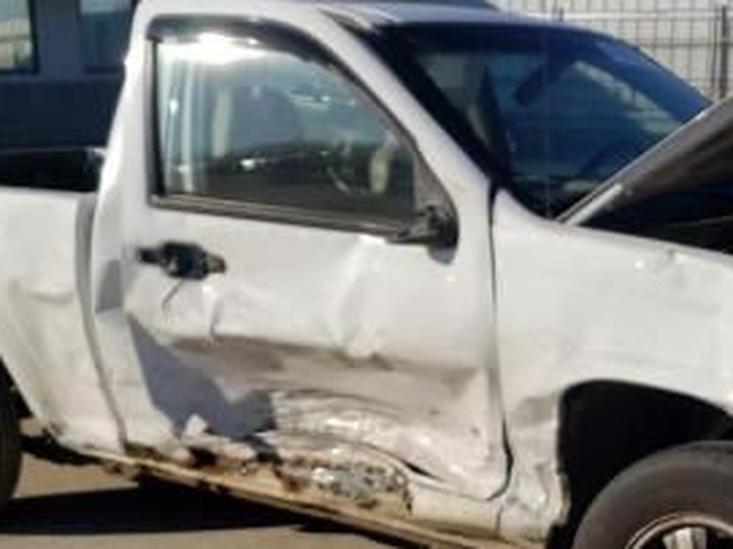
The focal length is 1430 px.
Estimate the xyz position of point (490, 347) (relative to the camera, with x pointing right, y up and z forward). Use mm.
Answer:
(328, -193, 3750)

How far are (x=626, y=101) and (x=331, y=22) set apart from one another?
1063 mm

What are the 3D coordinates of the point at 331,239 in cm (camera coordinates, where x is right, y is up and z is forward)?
(-10, 10, 410)

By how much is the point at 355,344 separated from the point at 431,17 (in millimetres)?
1133

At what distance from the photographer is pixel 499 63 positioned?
14.5 feet

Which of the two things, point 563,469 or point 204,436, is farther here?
point 204,436

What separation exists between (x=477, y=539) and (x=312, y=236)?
99cm

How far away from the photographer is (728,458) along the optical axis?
3.27 meters

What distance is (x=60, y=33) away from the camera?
2367 cm

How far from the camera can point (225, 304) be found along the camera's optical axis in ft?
14.3

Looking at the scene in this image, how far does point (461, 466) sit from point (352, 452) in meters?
0.39

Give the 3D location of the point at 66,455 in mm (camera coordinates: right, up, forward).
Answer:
(-1146, -699, 5537)

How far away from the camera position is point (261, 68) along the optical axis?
14.5ft

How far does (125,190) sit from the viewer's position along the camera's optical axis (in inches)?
182

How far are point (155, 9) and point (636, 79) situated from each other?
161cm

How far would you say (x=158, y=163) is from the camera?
15.1 ft

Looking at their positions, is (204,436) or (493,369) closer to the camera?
(493,369)

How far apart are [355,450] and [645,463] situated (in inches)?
40.3

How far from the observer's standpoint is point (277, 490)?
14.4ft

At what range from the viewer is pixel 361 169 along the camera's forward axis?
162 inches
